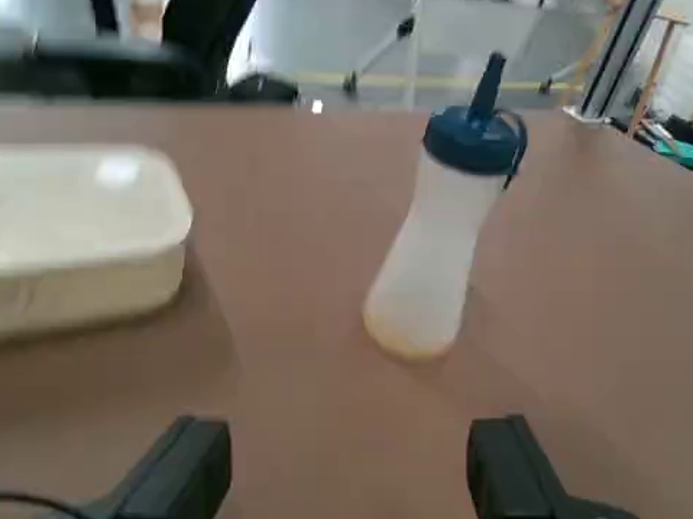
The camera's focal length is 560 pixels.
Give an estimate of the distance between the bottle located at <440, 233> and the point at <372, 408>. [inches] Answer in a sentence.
That's roughly 4.5 inches.
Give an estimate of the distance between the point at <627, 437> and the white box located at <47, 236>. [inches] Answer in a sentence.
That's roughly 14.7 inches.
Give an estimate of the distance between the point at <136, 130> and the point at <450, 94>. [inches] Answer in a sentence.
That's roughly 108.4 inches.
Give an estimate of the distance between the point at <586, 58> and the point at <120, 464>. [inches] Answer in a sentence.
That's roughly 142.4 inches.
